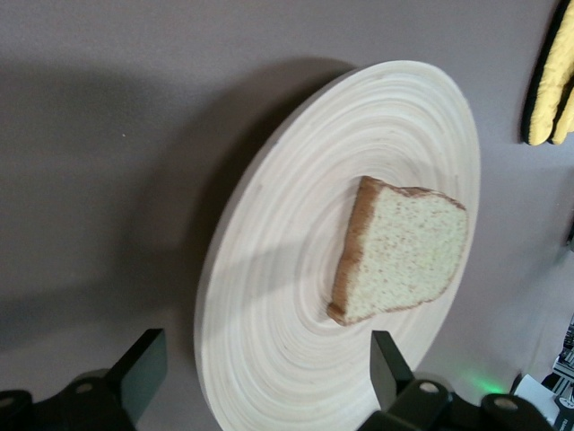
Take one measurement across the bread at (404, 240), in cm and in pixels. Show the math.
Real size ≈ 10.9 cm
Edge pixels: (387, 311), (418, 188)
Size in the image = √((418 - 387)² + (311 - 188)²) = 127 px
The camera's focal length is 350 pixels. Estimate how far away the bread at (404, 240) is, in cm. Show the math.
Depth = focal length × real size / size in the image = 350 × 10.9 / 127 = 30.0 cm
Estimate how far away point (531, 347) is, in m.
1.016
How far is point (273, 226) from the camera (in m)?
0.202
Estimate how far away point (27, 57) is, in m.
0.135
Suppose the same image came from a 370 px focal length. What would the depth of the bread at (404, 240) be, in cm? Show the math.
Depth = focal length × real size / size in the image = 370 × 10.9 / 127 = 31.8 cm
